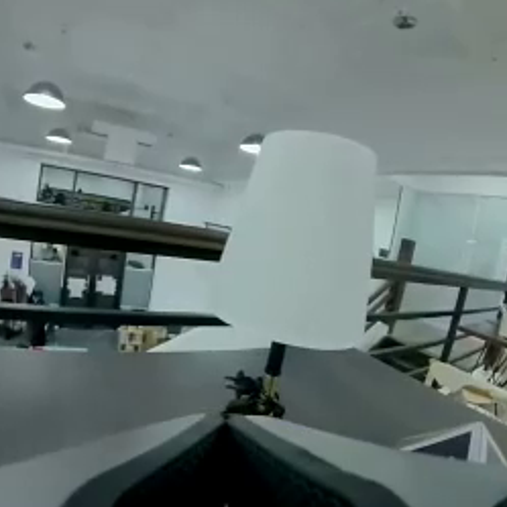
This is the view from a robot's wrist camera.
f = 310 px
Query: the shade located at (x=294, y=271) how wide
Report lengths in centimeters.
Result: about 12.1 centimeters
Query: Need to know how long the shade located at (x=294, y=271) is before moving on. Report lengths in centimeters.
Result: about 17.2 centimeters
